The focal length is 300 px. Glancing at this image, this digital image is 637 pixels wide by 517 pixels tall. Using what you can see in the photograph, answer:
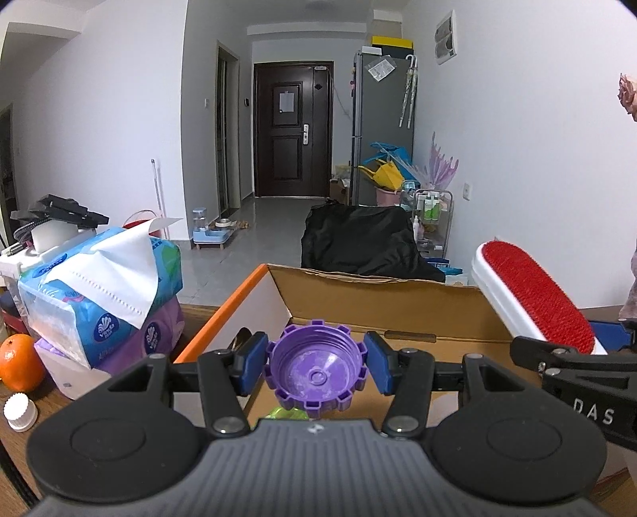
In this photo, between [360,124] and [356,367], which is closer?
[356,367]

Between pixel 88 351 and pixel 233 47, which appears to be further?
pixel 233 47

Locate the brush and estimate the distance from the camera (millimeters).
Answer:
[534, 302], 154 millimeters

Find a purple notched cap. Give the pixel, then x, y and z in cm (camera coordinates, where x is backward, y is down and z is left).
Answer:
[315,368], at (-14.8, 5.3, 0.1)

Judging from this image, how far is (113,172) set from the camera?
2.19 m

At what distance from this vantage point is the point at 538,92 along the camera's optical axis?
0.74 meters

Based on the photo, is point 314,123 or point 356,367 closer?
point 356,367

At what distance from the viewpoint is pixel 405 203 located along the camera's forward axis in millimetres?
1857

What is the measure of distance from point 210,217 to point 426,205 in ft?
7.34

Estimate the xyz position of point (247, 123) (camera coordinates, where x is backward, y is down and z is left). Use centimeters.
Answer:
(-389.3, -205.9, 101.1)

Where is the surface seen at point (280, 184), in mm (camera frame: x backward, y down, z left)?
(-4453, -1237, 565)

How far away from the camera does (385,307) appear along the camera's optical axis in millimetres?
305

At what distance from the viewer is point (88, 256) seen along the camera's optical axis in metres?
0.19

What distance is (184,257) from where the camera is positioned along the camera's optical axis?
2.37 m

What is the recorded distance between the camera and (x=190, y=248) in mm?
2522

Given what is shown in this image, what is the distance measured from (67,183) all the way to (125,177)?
0.87m

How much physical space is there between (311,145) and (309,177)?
487 mm

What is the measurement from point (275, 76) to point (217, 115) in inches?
57.47

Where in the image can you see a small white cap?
[20, 412]

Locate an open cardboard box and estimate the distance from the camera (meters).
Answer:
(382, 290), 0.299 meters

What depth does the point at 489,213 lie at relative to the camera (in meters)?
1.25
